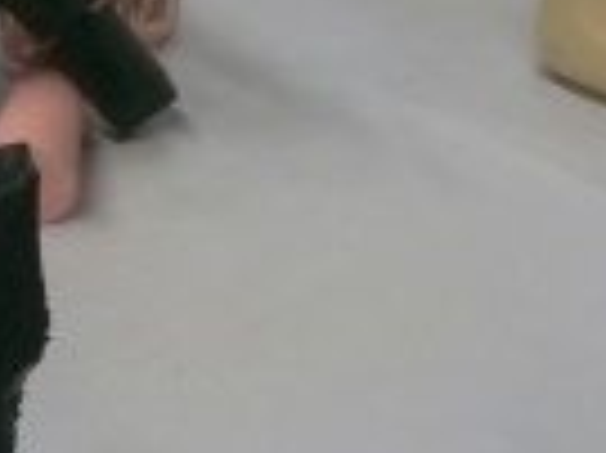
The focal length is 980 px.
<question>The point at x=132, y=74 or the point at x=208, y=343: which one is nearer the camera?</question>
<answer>The point at x=208, y=343.</answer>
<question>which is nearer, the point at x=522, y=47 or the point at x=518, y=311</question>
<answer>The point at x=518, y=311.</answer>
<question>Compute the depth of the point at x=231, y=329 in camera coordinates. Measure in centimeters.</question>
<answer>25.9 centimetres.</answer>
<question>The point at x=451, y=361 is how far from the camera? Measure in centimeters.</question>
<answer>24.3 centimetres.</answer>
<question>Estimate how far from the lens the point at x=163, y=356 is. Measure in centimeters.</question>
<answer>25.2 centimetres.</answer>
